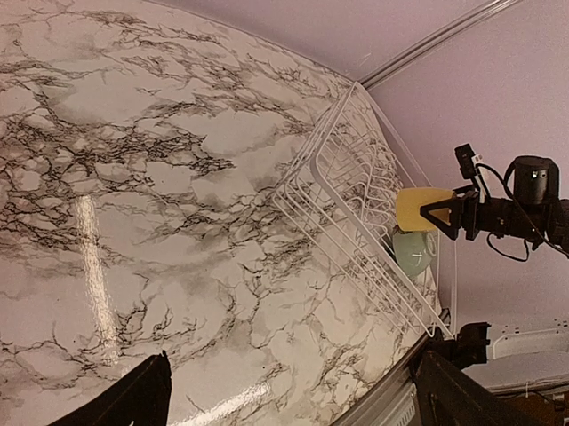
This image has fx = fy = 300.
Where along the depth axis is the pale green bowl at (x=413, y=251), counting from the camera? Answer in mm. I'd estimate 553 millimetres.
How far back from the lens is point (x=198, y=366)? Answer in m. Depth: 0.268 metres.
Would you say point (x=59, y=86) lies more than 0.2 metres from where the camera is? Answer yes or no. yes
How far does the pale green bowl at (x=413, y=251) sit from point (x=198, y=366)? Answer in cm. Close to 44.8 centimetres.
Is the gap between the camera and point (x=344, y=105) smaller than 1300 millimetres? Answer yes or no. yes
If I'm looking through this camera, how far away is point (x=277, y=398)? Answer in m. Roughly 0.313 metres.
